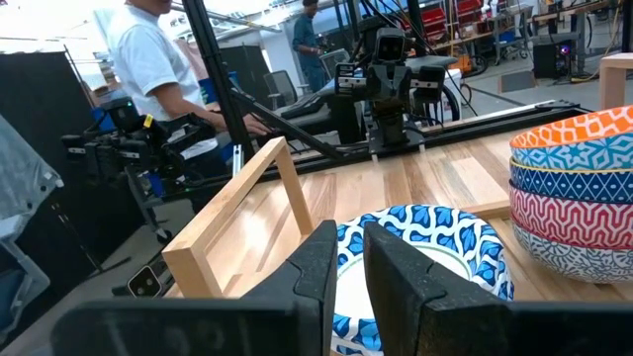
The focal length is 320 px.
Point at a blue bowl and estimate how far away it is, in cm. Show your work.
Location: (586, 186)
Opposite edges: (570, 199), (572, 170)
Span in pixels = √((572 - 570)² + (199 - 170)²) = 29 px
Real span ≈ 2.3 cm
Depth = focal length × real span / span in pixels = 320 × 2.3 / 29 = 25.4 cm
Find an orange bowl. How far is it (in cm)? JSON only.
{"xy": [603, 124], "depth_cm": 29.9}
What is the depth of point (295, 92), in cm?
515.4
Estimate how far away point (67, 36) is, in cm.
303.8
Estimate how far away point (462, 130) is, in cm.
72.0
